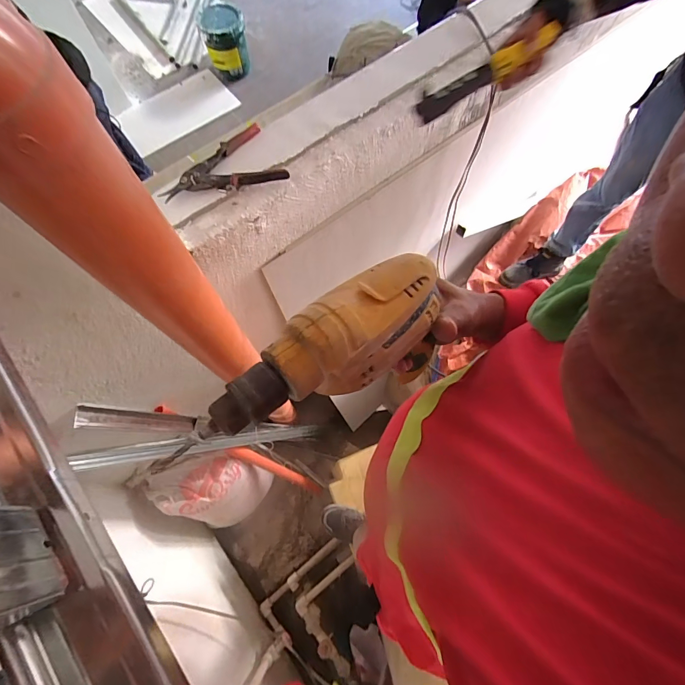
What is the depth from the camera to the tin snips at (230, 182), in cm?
70.6
